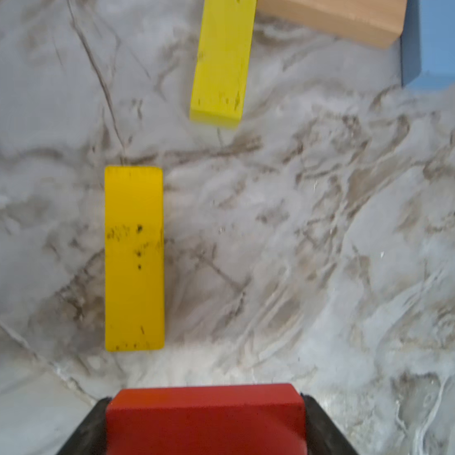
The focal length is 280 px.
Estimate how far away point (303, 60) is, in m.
0.173
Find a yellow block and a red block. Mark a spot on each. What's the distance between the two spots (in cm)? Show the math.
Yellow block: at (134, 258), depth ≈ 14.3 cm
Red block: at (204, 439), depth ≈ 7.9 cm
Difference across the image ≈ 6.0 cm
Depth difference = 14.3 - 7.9 = 6.4 cm
Straight-line distance = √(difference across the image² + depth difference²) = √(6.0² + 6.4²) = 8.8 cm
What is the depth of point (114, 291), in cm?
14.1
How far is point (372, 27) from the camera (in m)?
0.164
